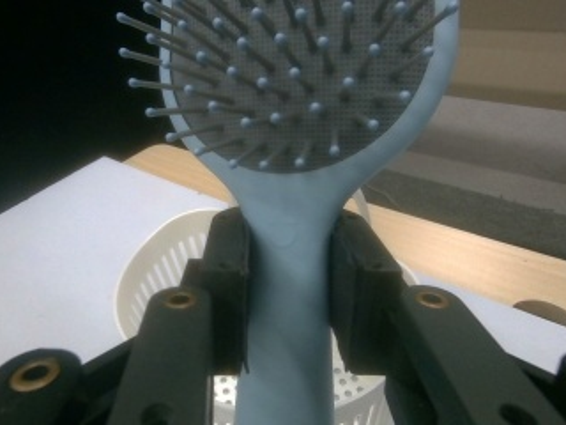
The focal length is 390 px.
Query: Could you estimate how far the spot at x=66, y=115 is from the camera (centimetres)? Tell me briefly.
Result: The depth at the spot at x=66, y=115 is 59.4 cm.
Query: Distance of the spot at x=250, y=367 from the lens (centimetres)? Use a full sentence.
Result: The estimated depth of the spot at x=250, y=367 from the camera is 9.1 cm.
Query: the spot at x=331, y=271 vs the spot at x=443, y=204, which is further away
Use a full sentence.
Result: When the spot at x=331, y=271 and the spot at x=443, y=204 are compared by camera distance, the farther is the spot at x=443, y=204.
